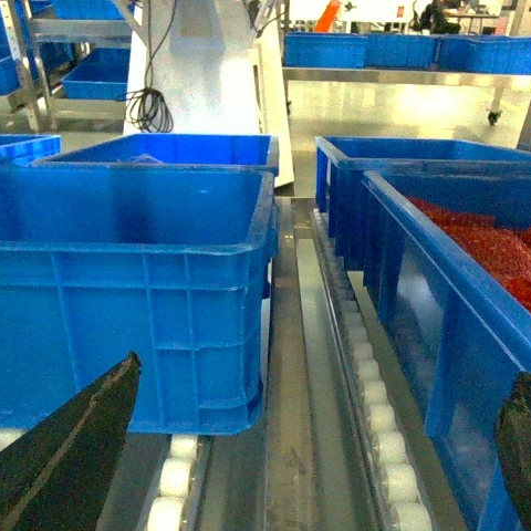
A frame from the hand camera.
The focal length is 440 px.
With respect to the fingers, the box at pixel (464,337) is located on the right.
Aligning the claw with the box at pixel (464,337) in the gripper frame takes 11.9 cm to the right and 11.7 cm down.
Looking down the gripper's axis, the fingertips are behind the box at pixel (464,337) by 16.2 cm.
